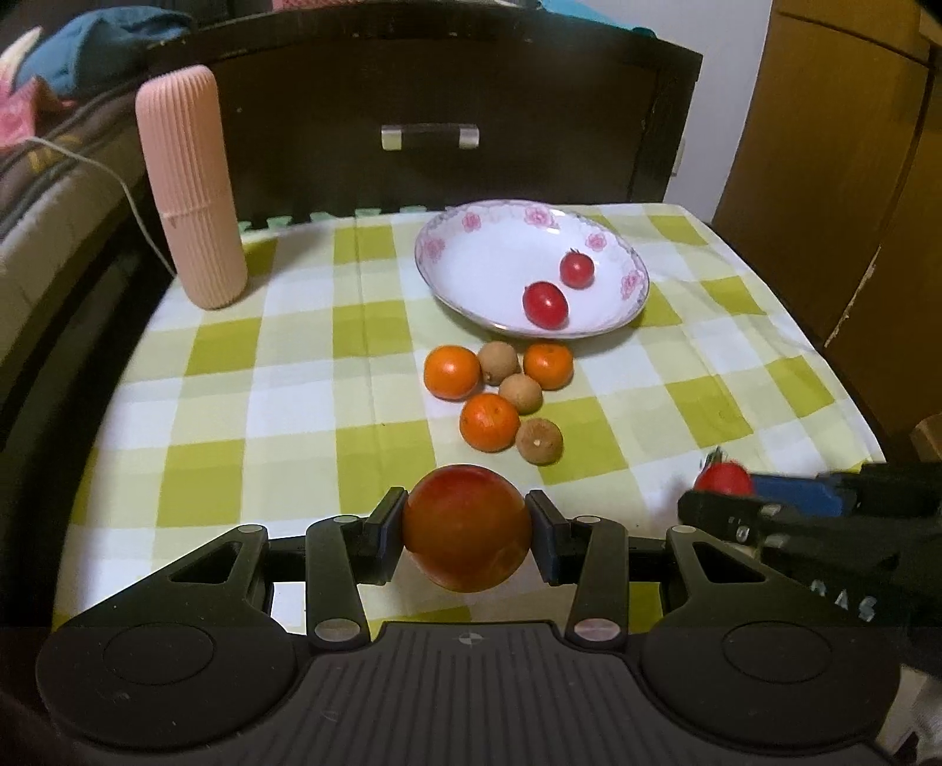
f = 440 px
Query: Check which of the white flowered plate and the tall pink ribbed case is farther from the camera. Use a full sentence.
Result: In terms of distance to the camera, between the white flowered plate and the tall pink ribbed case the larger belongs to the white flowered plate.
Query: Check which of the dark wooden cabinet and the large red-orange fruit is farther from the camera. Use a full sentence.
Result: In terms of distance to the camera, between the dark wooden cabinet and the large red-orange fruit the larger belongs to the dark wooden cabinet.
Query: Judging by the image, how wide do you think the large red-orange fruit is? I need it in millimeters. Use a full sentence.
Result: Width-wise, the large red-orange fruit comes in at 37 millimeters.
